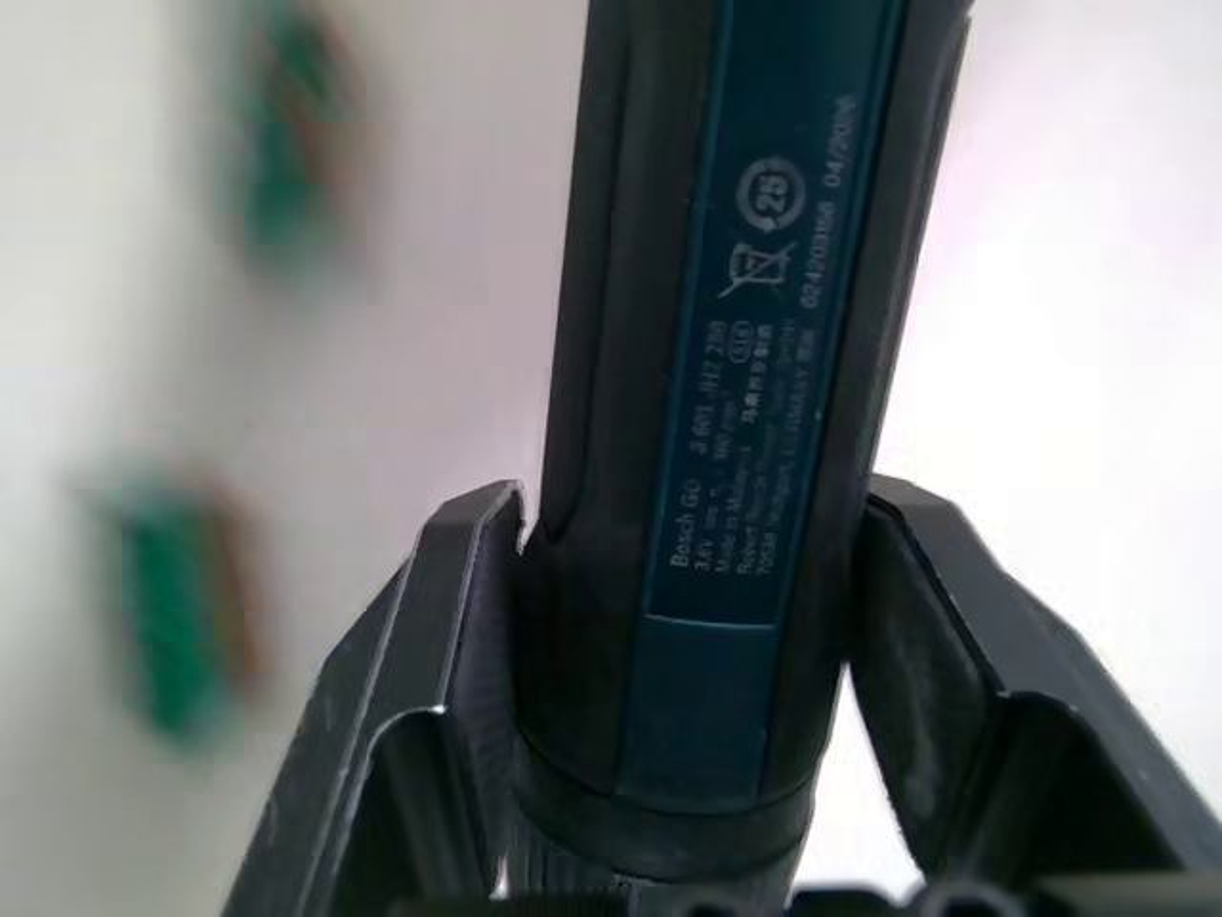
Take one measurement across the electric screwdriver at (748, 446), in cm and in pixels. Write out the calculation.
True size: about 3.2 cm
Edges: (549, 421), (869, 462)
Apparent size = sqrt((869 - 549)^2 + (462 - 421)^2) = 323 px
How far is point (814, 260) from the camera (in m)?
0.063
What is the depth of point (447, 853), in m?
0.064
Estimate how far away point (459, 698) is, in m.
0.061
